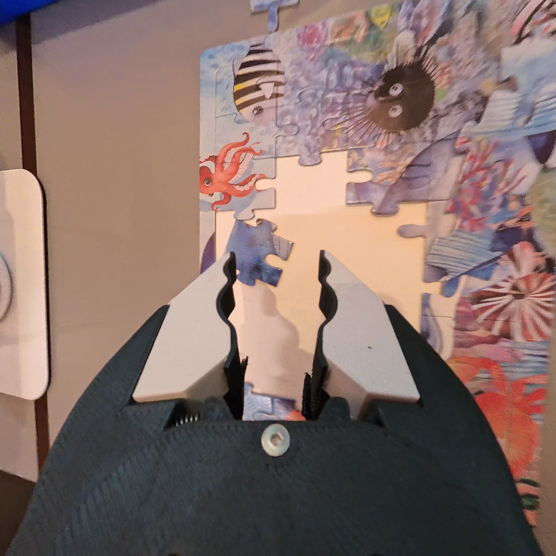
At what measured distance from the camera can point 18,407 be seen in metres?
0.246

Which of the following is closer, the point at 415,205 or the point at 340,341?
the point at 340,341

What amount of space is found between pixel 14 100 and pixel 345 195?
32.7 cm

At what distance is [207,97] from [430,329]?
222mm

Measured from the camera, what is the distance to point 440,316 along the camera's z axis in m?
0.140

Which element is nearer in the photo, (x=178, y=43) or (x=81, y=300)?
(x=178, y=43)

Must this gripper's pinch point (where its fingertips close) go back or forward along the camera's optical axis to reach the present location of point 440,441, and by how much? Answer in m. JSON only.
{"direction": "back", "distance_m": 0.099}

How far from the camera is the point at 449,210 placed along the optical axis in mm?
136

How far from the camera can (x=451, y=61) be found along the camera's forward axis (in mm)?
132

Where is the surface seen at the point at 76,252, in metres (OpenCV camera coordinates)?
(-0.185, -0.023, 0.214)

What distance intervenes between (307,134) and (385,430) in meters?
0.166

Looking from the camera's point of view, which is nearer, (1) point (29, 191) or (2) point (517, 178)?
(2) point (517, 178)

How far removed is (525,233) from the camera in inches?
5.02

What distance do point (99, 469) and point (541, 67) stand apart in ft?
0.792

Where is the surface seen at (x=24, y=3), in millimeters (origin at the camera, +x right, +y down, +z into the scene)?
(-222, -241, 204)

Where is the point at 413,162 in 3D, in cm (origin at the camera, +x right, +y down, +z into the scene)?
(8.1, -6.9, 14.0)

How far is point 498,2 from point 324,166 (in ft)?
0.392

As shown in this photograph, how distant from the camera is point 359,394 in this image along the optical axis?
6.2 centimetres

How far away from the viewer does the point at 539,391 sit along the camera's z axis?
12.9cm

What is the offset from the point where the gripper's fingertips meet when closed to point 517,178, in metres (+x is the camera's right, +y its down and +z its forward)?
(0.130, -0.039, -0.024)

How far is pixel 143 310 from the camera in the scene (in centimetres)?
19.8

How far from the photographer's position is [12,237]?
23.0cm

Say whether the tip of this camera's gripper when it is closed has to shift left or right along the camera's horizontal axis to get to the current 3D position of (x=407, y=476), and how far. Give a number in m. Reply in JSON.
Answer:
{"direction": "right", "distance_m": 0.024}

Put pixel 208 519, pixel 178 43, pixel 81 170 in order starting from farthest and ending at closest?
pixel 81 170, pixel 178 43, pixel 208 519

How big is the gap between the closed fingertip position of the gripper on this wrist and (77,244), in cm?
19.3

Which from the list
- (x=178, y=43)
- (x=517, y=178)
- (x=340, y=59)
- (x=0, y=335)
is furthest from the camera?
(x=0, y=335)

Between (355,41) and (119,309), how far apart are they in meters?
0.263
